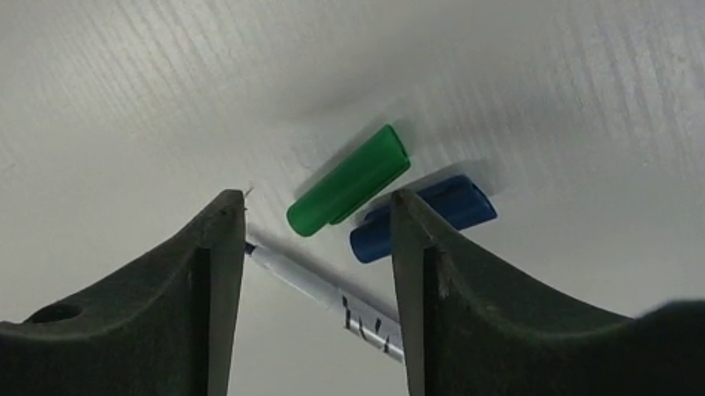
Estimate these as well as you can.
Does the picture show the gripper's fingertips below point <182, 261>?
no

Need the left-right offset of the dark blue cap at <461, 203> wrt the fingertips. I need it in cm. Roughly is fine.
4cm to the right

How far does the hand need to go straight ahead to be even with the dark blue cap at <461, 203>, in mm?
6mm

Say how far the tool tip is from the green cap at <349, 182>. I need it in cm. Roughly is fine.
2cm

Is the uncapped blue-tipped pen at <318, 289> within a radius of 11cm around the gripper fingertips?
yes

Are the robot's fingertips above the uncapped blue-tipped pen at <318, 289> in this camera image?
yes

